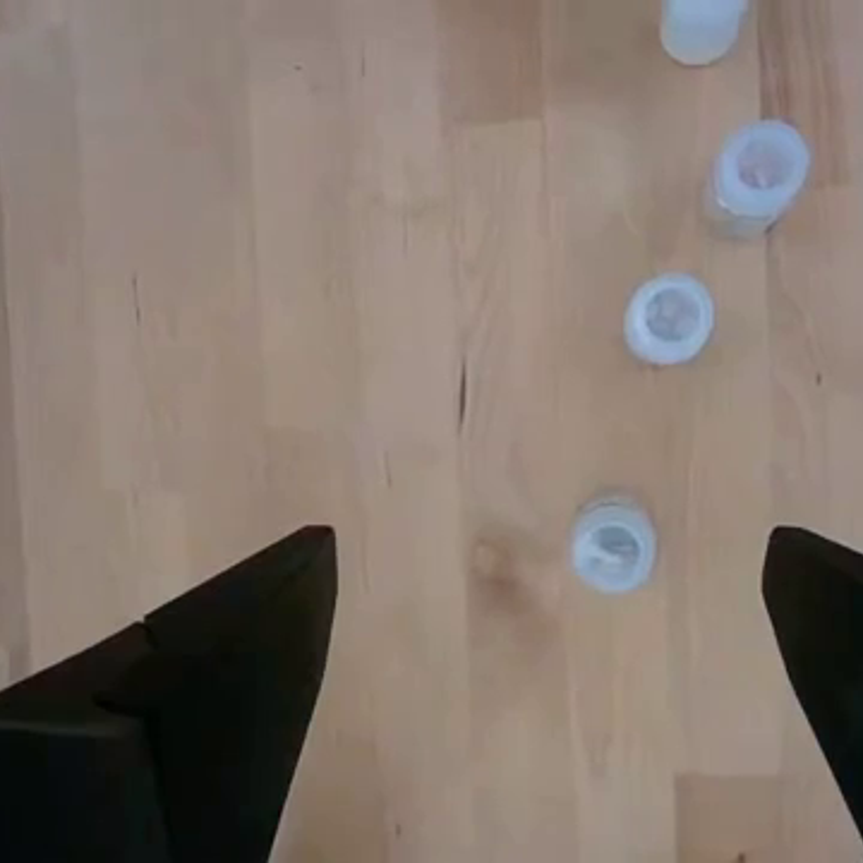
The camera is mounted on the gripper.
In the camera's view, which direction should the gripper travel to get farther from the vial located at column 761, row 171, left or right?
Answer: Left
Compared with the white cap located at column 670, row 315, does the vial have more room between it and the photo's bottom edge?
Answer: Yes
